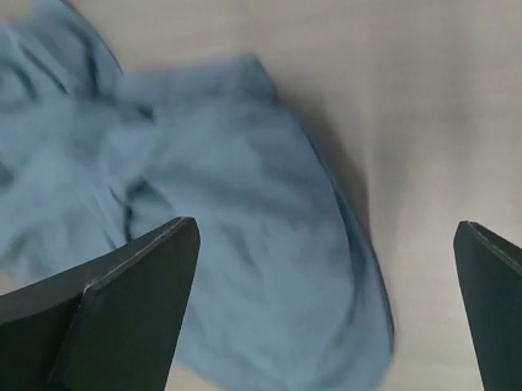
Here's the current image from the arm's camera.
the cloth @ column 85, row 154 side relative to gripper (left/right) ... Left.
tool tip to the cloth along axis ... 14 centimeters.
